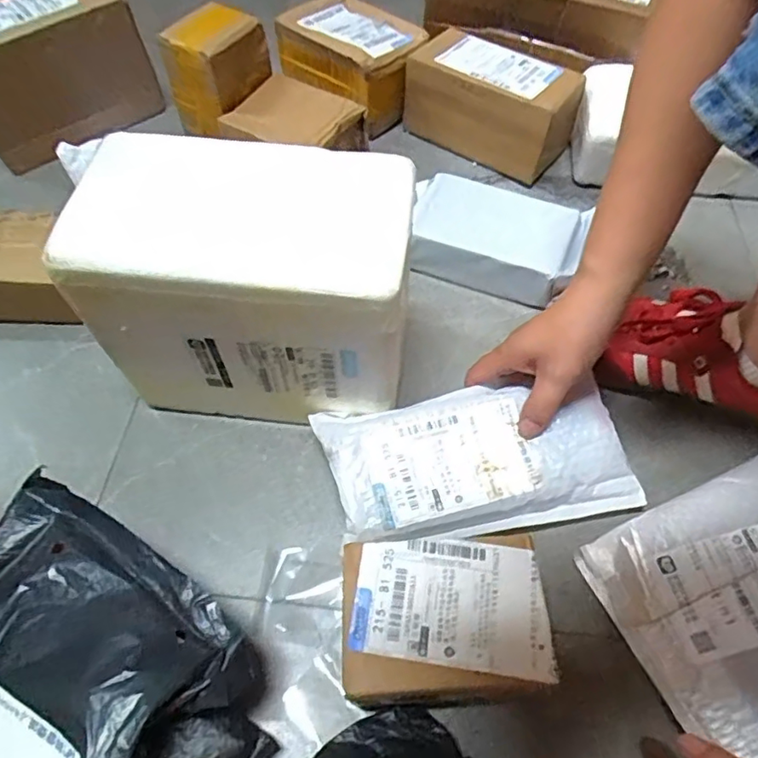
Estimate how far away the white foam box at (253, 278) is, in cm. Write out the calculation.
Edges: (44, 264), (406, 264)
True span ≈ 30.1 cm
Span in the image = 406 - 44 = 362 px
Focal length ≈ 570 px
Distance from the camera = focal length · true span / span in the image = 570 · 30.1 / 362 = 47.4 cm
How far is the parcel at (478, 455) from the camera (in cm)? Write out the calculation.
Edges: (335, 485), (619, 438)
True span ≈ 23.2 cm
Span in the image = √((619 - 335)² + (485 - 438)²) = 288 px
Distance from the camera = focal length · true span / span in the image = 570 · 23.2 / 288 = 45.9 cm
